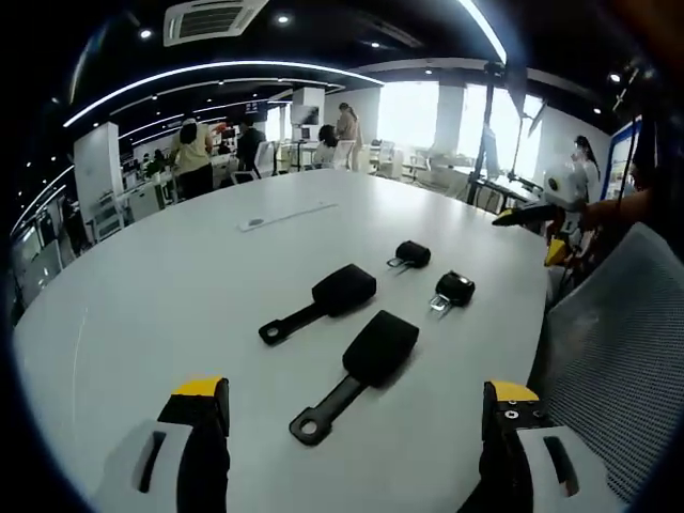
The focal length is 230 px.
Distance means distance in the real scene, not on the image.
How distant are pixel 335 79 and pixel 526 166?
4.22 metres

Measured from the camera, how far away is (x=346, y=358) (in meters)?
0.20

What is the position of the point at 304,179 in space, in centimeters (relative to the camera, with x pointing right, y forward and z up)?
(-20.7, 89.0, 40.2)

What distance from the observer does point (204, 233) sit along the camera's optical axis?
1.414 feet

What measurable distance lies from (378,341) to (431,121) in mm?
4501

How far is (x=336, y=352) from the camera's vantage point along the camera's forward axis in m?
0.22

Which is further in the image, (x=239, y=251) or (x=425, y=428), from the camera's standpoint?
(x=239, y=251)

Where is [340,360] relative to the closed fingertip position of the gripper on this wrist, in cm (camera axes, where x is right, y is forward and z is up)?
(-1.6, 10.0, -2.9)

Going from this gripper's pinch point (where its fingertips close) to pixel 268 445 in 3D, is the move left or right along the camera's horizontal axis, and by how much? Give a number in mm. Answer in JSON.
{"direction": "left", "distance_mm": 72}

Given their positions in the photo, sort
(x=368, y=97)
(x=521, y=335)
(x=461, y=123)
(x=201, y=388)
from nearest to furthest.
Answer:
1. (x=201, y=388)
2. (x=521, y=335)
3. (x=461, y=123)
4. (x=368, y=97)

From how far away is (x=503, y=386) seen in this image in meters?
0.09

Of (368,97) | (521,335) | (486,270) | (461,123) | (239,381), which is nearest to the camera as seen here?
(239,381)

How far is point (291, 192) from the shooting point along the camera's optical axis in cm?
69.4

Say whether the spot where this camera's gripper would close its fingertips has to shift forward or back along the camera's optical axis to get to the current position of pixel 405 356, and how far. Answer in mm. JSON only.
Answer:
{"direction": "forward", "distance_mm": 89}

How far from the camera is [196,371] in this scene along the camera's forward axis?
17.9 cm

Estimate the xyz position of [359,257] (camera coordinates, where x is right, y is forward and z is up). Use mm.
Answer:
(12, 378, 27)

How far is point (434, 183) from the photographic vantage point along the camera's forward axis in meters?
3.58

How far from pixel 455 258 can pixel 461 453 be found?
0.34m

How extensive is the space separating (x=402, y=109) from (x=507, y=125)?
214.7 cm

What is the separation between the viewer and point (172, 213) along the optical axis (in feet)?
1.85

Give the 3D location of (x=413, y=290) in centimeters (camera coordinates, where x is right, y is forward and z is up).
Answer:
(8.6, 31.5, -2.4)

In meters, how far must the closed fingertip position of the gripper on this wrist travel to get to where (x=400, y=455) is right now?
0.10

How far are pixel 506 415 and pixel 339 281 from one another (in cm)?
23.4

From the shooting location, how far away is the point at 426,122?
3.40 metres

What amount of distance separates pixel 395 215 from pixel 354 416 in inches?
19.29

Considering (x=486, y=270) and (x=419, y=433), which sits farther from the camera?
(x=486, y=270)

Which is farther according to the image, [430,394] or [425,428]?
[430,394]
